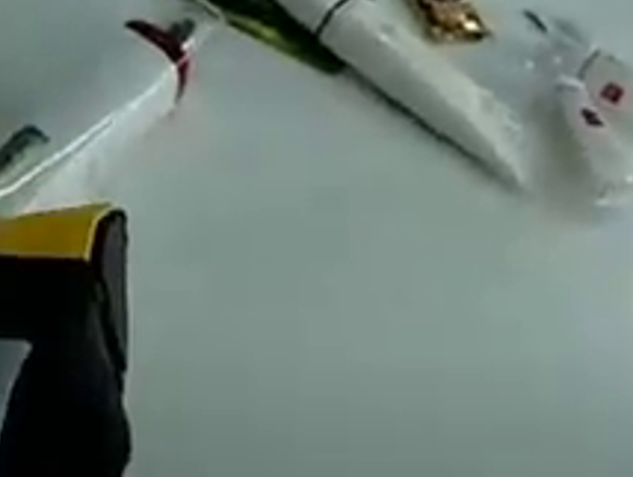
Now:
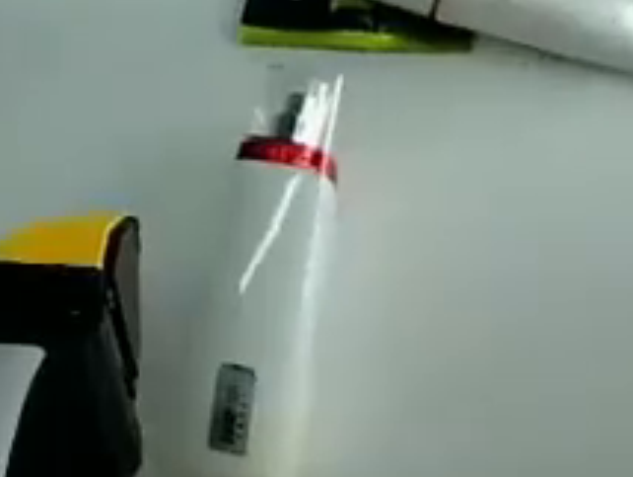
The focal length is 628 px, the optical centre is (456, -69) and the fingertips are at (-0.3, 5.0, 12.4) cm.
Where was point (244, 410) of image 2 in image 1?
[19, 158]
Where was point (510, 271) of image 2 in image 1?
[284, 223]
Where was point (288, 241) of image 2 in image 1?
[126, 85]
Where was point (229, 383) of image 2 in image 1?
[23, 139]
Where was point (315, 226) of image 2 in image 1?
[147, 90]
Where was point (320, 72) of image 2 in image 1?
[214, 32]
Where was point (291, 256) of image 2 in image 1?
[122, 94]
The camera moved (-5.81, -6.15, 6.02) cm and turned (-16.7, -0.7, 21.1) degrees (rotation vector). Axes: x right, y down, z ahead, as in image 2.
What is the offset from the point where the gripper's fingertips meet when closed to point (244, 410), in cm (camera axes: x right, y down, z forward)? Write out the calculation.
Same point in image 1: (19, 158)
Lens distortion: too large to triangulate
Depth by eye ≈ 13.5 cm
Right of the camera ≈ -6.2 cm
Down from the camera ≈ 13.9 cm
Offset = (right, down, depth) − fingertips = (-6.2, 13.9, 13.5) − (-0.3, 5.0, 12.4) = (-5.9, 8.9, 1.1) cm
Is that point where the fingertips would close? no
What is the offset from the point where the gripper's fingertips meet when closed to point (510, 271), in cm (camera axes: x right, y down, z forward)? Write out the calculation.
Same point in image 1: (284, 223)
Lens distortion: large, but it mostly cancels out here
Without the rotation = (284, 223) rotated by (16.7, 0.7, -21.1) degrees = (382, 61)
Shift in y = 61 − 271 = -210 px
Pixels from centre = 61 − (-69) = 130 px
Depth = (focal length × move down − pixels from centre × move ahead) ÷ shift = (628 × (-6.15) − 130 × 6.02) ÷ (-210) = (-3862.2 − 782.6) ÷ (-210) = -4644.8 ÷ (-210) = 22.1 cm
Right of the camera ≈ 2.1 cm
Down from the camera ≈ 13.4 cm
Offset = (right, down, depth) − fingertips = (2.1, 13.4, 22.1) − (-0.3, 5.0, 12.4) = (2.4, 8.4, 9.7) cm
Is that point where the fingertips would close? no
